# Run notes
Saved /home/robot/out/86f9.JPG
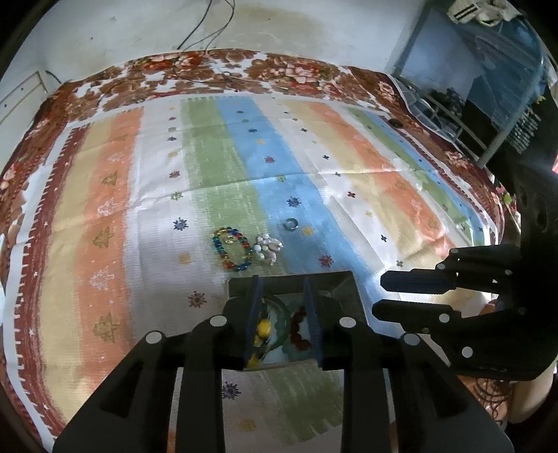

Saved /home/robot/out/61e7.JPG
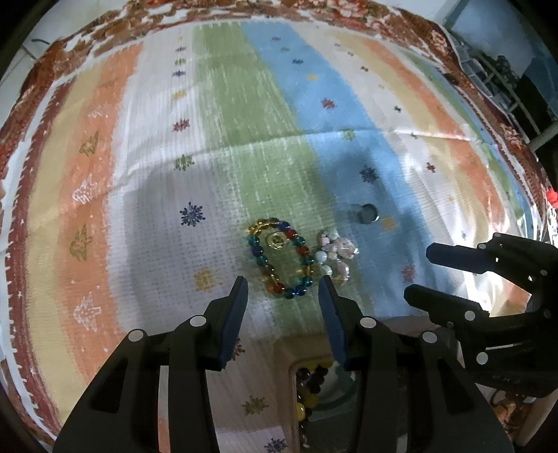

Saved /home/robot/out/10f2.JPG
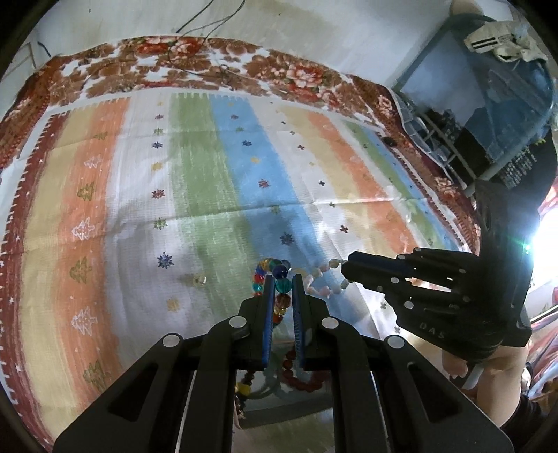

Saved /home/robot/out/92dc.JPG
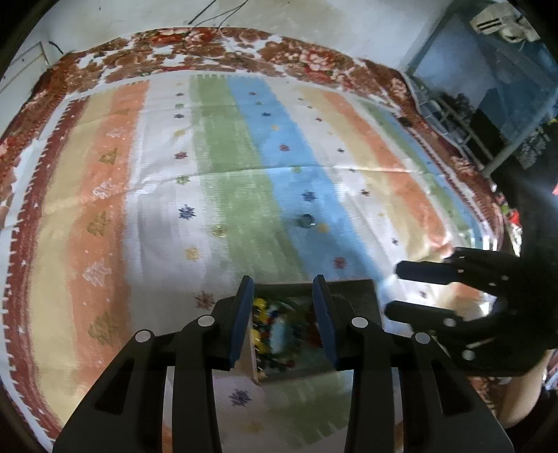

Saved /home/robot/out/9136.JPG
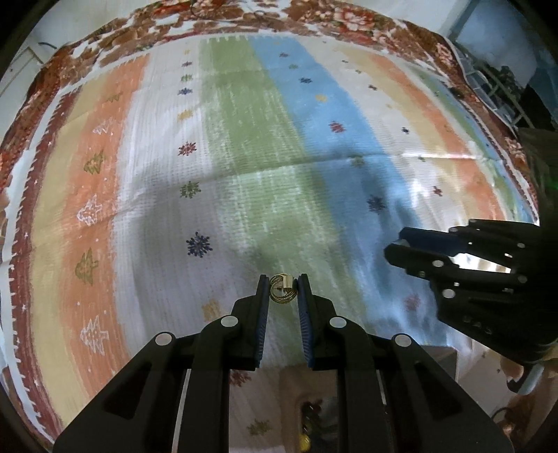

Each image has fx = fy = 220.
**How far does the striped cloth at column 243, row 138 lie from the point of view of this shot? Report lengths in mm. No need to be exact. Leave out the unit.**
227

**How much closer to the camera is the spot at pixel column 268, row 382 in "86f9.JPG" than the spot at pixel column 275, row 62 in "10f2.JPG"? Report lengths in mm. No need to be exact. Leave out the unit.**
503

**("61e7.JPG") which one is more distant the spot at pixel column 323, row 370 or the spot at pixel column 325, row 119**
spot at pixel column 325, row 119

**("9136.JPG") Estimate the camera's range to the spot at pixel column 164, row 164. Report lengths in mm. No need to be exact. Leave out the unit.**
200

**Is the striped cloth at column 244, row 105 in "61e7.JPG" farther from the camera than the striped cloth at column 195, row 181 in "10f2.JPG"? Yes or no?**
No

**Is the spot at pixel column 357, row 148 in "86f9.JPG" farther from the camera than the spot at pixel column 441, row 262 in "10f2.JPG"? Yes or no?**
Yes

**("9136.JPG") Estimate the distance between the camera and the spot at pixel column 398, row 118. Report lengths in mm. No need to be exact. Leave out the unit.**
300

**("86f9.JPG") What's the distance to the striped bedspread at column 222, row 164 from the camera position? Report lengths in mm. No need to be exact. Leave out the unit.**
386

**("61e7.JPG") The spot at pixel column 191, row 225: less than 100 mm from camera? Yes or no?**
No

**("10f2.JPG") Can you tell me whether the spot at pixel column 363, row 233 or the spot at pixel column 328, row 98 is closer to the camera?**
spot at pixel column 363, row 233

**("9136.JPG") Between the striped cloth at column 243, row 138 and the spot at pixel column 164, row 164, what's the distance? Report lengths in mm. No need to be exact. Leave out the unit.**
95

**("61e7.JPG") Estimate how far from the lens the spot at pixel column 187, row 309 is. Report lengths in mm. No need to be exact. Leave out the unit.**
153

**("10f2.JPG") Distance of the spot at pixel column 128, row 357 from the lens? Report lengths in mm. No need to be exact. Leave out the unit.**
165

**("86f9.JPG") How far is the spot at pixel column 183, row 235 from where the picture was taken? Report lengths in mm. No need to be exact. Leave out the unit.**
285

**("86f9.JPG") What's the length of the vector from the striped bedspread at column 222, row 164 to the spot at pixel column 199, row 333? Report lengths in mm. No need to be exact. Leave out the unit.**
368

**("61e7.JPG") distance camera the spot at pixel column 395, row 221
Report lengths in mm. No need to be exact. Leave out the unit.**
215

